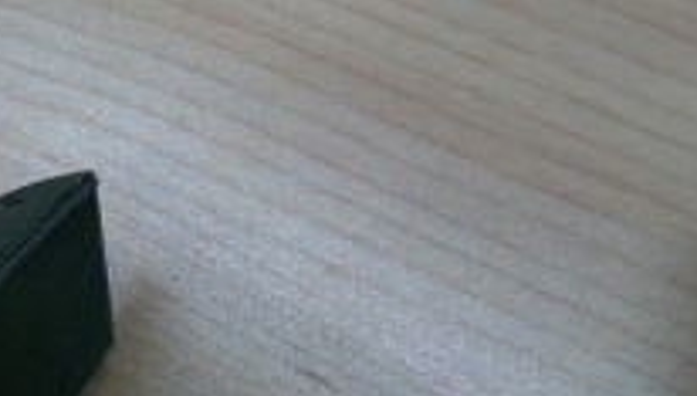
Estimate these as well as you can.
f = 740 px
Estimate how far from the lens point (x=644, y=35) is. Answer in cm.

It's about 12.0 cm away.

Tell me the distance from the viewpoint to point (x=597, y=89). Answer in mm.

Maybe 117 mm.

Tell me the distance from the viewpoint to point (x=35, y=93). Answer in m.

Depth: 0.120 m.

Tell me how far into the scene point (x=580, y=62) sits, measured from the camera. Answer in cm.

I'd estimate 11.9 cm.

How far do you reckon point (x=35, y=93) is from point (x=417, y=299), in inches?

That's roughly 2.8 in.

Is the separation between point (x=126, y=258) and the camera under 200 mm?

Yep.

